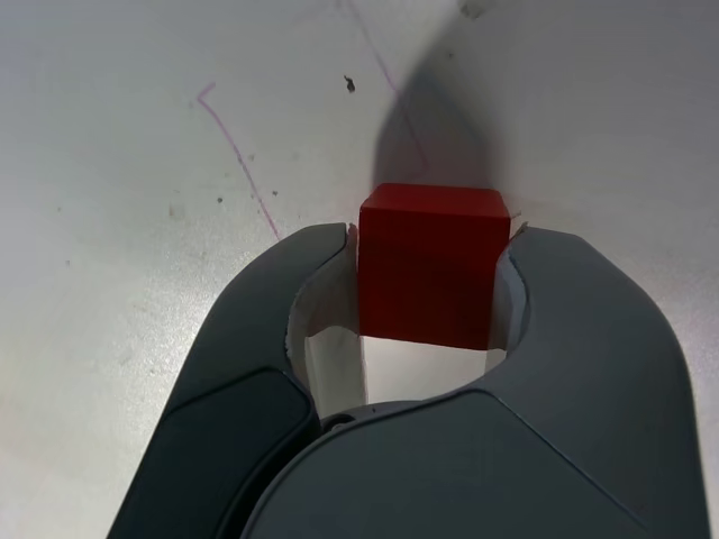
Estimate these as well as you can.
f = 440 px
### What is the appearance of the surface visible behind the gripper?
It is a pale, whitish surface with small dark specks and faint pinkish-purple lines.

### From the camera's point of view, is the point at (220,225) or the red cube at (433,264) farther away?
The point at (220,225).

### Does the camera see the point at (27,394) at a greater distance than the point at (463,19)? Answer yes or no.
Yes.

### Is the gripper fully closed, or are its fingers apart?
Its fingers are apart, with an object between them

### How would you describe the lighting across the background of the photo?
Uneven, with brighter and shadowed areas

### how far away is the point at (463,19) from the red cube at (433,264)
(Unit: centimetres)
7.2 cm.

